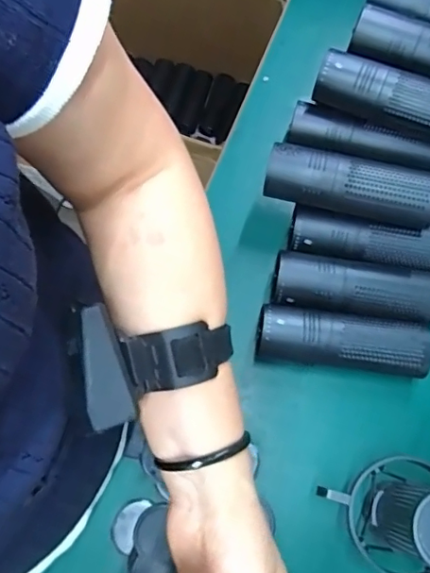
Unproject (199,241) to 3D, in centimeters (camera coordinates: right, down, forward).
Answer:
(-0.9, -2.7, 32.0)

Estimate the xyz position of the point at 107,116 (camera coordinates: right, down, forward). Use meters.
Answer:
(-0.052, -0.082, 0.259)

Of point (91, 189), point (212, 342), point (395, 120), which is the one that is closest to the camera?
point (91, 189)

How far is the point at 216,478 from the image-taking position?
321 mm

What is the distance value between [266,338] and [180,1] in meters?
1.028

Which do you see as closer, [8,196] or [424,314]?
[8,196]

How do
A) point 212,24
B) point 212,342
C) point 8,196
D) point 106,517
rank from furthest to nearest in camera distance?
point 212,24 > point 106,517 > point 212,342 > point 8,196

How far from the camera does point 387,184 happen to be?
0.511 m

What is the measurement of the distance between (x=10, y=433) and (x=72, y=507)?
0.137 m

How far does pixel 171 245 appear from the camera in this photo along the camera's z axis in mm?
310

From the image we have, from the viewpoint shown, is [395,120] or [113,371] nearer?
[113,371]

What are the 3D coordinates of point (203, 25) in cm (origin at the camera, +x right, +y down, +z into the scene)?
(-2.7, -62.4, 128.8)

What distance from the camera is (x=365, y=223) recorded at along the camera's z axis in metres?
0.549

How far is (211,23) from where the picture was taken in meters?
1.273

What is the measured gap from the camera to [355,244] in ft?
1.812

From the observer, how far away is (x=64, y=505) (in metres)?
0.368

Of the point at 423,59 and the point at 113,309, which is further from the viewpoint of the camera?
the point at 423,59

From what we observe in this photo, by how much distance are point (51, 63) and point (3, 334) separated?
110 millimetres

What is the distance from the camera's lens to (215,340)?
325mm

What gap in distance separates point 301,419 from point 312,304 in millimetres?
117

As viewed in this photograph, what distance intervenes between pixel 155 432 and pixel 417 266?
344 mm

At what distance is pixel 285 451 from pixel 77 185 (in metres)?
0.360

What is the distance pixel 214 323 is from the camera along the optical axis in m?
0.328
